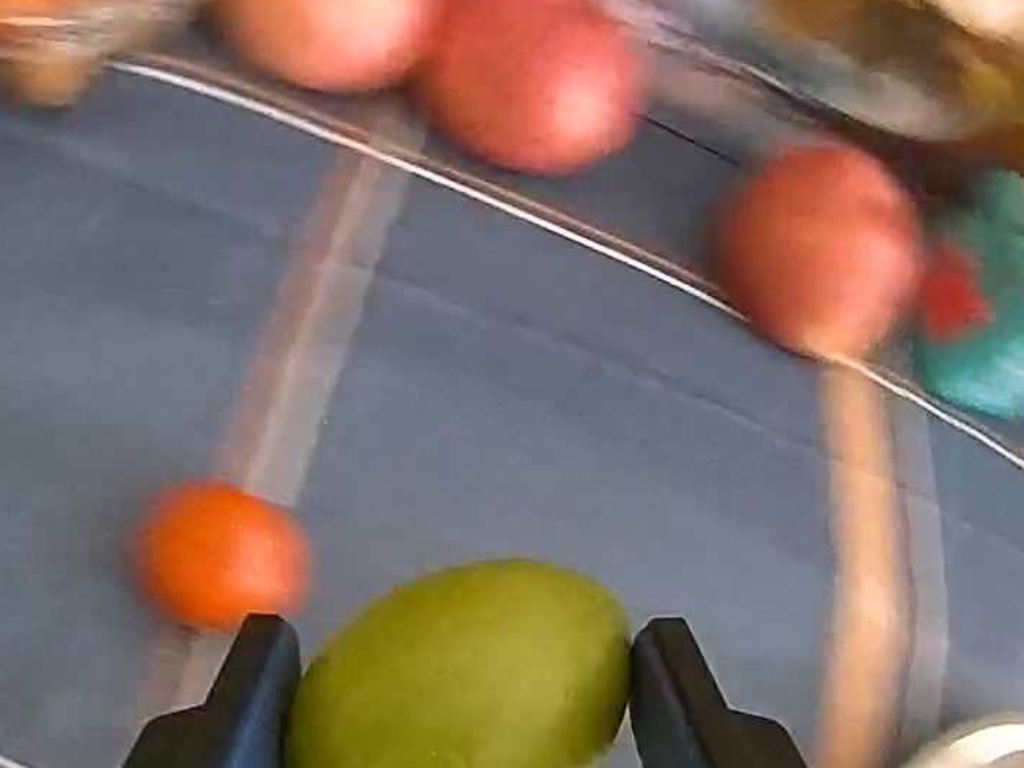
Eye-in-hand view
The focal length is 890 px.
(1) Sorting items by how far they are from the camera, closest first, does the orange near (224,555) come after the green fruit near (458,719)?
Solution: yes
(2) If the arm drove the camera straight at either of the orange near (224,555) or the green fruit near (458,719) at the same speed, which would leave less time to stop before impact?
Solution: the green fruit
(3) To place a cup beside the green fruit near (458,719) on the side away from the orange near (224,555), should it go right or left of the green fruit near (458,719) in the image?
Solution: right
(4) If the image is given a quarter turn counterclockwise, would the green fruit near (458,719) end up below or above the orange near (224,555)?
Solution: above
